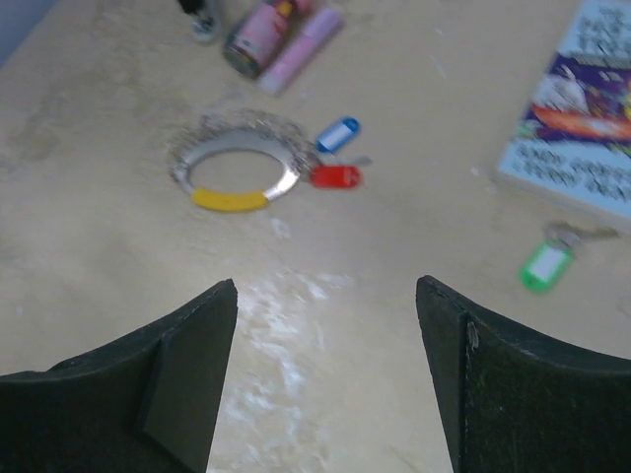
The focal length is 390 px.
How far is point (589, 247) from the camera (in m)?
0.301
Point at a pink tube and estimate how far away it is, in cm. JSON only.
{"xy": [320, 29], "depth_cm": 40.9}
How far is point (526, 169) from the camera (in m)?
0.311
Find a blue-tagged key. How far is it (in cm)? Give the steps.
Position in the image: (347, 127)
Endpoints: (318, 150), (357, 120)
Size in the image = sqrt((357 - 318)^2 + (150 - 120)^2) = 49 px
Real size: about 4.8 cm
Depth = focal length * real size / size in the image = 390 * 4.8 / 49 = 38.2 cm
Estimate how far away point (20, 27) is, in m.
0.545
